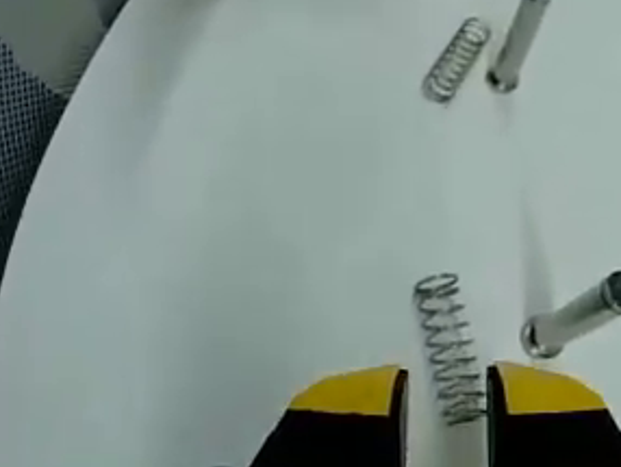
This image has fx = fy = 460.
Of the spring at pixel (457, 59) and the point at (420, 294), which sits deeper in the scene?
spring at pixel (457, 59)
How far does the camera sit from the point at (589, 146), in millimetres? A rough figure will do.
180
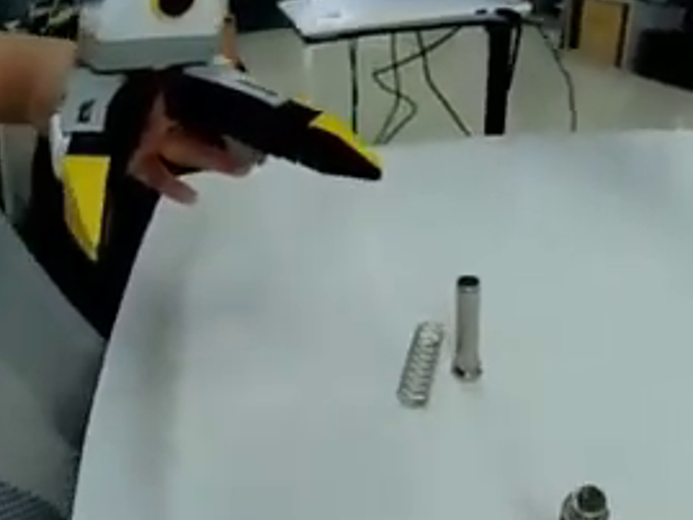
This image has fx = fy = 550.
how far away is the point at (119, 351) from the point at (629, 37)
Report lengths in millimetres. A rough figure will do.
4861
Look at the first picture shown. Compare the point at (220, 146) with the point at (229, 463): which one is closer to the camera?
point at (229, 463)
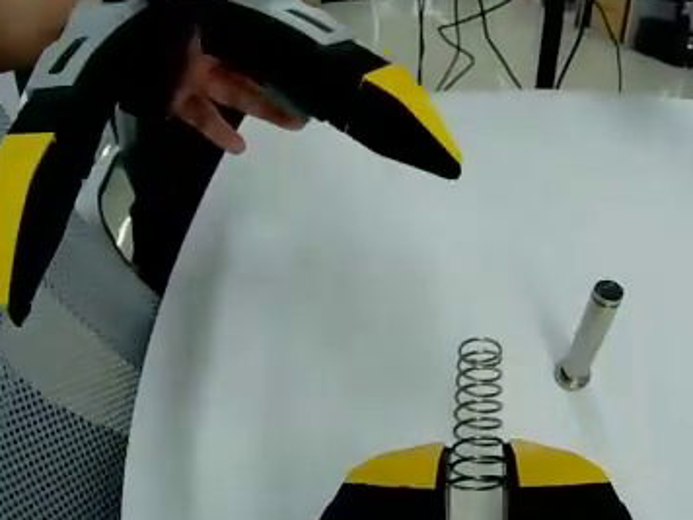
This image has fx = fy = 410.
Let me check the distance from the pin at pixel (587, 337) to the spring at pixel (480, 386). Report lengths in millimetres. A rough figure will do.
52
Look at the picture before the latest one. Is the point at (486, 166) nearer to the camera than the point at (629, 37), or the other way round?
point at (486, 166)
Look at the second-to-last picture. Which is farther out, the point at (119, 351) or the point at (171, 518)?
point at (119, 351)
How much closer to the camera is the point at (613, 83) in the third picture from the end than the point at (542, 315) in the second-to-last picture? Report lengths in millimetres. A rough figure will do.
119
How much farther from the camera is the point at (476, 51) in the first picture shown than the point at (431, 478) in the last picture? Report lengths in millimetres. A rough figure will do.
115
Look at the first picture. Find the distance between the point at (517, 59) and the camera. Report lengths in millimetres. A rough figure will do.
181
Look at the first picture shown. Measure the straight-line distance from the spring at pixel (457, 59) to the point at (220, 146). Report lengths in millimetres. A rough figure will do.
116
